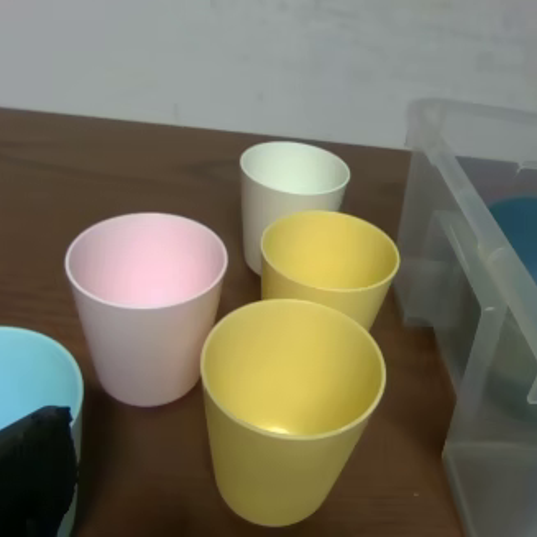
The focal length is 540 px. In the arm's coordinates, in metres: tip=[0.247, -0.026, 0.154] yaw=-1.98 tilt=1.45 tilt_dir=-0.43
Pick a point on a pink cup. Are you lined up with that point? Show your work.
Pink cup: pixel (145, 265)
Spot straight below the gripper: below the picture
Error right in the picture ≈ -0.077 m
Error up in the picture ≈ 0.180 m
Picture right, in the arm's axes = (cos(yaw), sin(yaw)) = (cos(-1.98), sin(-1.98)) = (-0.398, -0.917)
Picture up, in the arm's axes = (-sin(yaw), cos(yaw)) = (0.917, -0.398)
Move = error right × picture right + error up × picture up = -0.077 × (-0.398, -0.917) + 0.180 × (0.917, -0.398) = (0.196, -0.001) m
Goal = tip + move = (0.247, -0.026) + (0.196, -0.001) = (0.443, -0.027) m
Distance to move = √(0.196² + (-0.001)²) = 0.196 m
Lined up (within 0.02 m)? 0.196 ≥ 0.02, so no
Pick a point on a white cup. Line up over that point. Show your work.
White cup: pixel (294, 174)
Spot straight below the gripper: below the picture
Error right in the picture ≈ -0.001 m
Error up in the picture ≈ 0.293 m
Picture right, in the arm's axes = (cos(yaw), sin(yaw)) = (cos(-1.98), sin(-1.98)) = (-0.398, -0.917)
Picture up, in the arm's axes = (-sin(yaw), cos(yaw)) = (0.917, -0.398)
Move = error right × picture right + error up × picture up = -0.001 × (-0.398, -0.917) + 0.293 × (0.917, -0.398) = (0.269, -0.116) m
Goal = tip + move = (0.247, -0.026) + (0.269, -0.116) = (0.516, -0.142) m
Distance to move = √(0.269² + (-0.116)²) = 0.293 m
Lined up before moving (within 0.02 m)? 0.293 ≥ 0.02, so no
